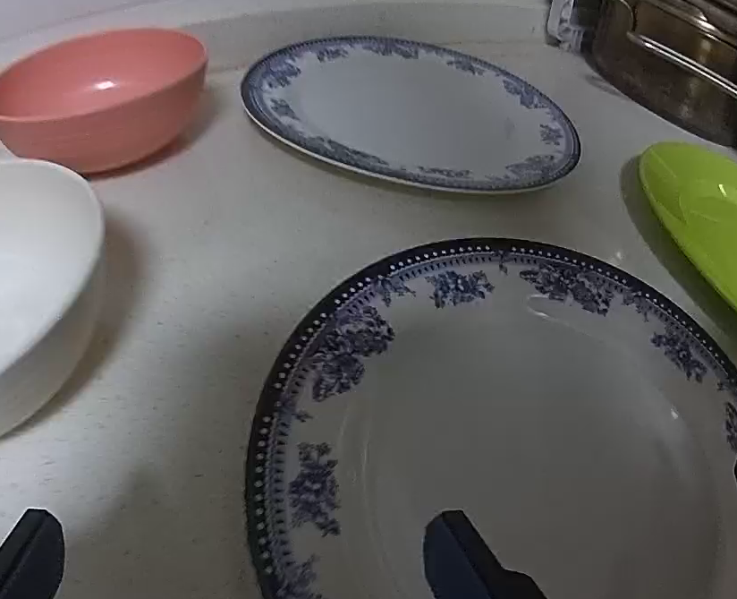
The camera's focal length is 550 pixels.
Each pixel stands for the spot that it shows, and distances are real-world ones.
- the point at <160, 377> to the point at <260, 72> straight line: 242 mm
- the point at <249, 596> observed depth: 136 mm
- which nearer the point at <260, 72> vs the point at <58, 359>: The point at <58, 359>
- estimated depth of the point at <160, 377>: 184 mm
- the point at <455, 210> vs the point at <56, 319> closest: The point at <56, 319>
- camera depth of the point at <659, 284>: 265 mm
